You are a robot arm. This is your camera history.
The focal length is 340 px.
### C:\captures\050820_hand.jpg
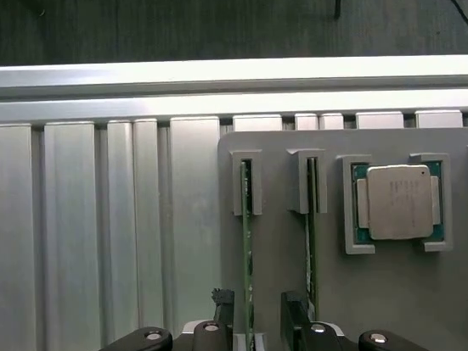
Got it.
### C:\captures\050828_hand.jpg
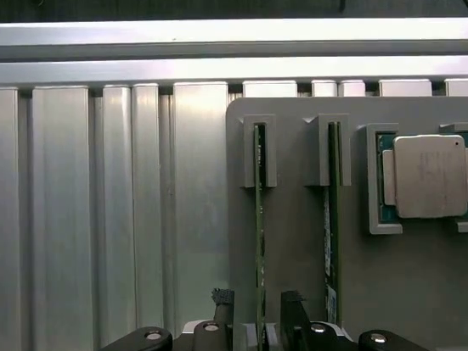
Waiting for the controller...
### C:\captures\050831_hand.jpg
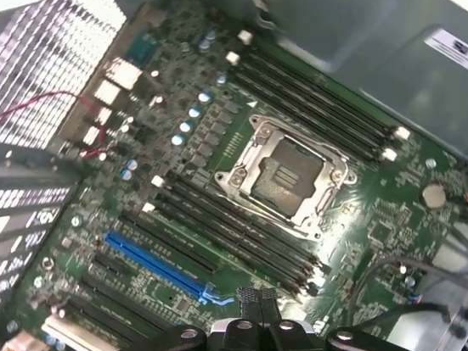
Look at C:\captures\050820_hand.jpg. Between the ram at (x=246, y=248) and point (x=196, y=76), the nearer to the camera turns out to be the ram at (x=246, y=248).
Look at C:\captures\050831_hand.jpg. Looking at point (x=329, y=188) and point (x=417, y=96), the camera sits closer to point (x=417, y=96).
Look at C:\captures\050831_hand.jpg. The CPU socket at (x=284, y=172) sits 10.9 inches from the camera.
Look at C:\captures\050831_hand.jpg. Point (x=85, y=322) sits 10.8 inches from the camera.
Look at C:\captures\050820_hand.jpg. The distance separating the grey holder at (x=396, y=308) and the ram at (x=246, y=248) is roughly 4.1 inches.
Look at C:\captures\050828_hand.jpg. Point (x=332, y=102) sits 7.3 inches from the camera.
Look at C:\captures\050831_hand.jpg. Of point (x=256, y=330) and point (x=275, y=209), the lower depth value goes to point (x=256, y=330).
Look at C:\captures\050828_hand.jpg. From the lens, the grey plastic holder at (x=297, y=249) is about 7.1 inches away.
